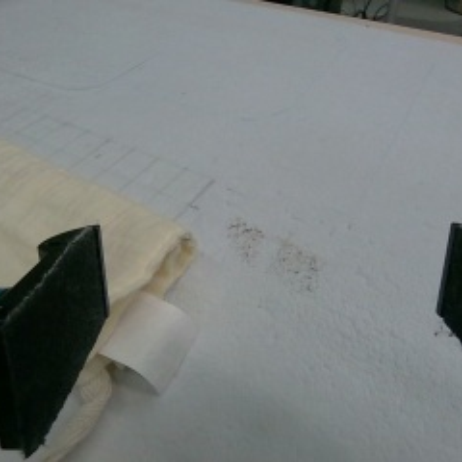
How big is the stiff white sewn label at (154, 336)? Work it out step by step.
True size ≈ 3.0 cm
Edges: (133, 369), (174, 306)
Size in the image = √((174 - 133)² + (369 - 306)²) = 75 px
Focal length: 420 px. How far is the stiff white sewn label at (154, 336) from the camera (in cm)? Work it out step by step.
Distance = focal length × true size / size in the image = 420 × 3.0 / 75 = 16.8 cm
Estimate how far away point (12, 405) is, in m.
0.07
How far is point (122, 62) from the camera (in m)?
0.34
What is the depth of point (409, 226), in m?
0.20
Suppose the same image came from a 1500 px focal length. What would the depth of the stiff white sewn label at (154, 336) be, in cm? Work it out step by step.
Distance = focal length × true size / size in the image = 1500 × 3.0 / 75 = 60.0 cm
